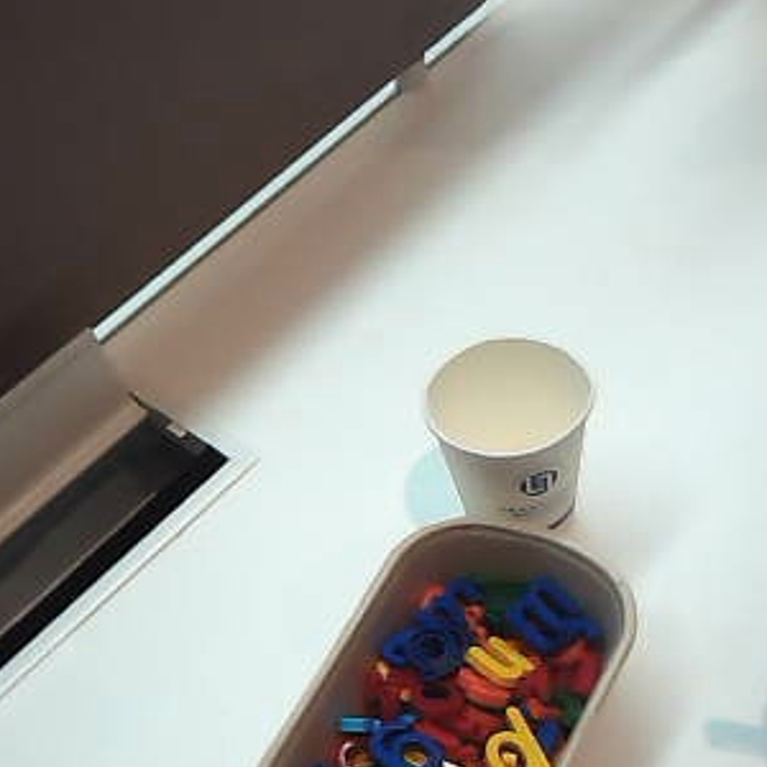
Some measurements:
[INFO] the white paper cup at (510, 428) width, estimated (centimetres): 7.0
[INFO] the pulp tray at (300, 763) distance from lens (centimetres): 48.8
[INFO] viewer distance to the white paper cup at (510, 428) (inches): 21.0
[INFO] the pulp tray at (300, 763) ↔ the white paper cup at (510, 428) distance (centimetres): 18.0
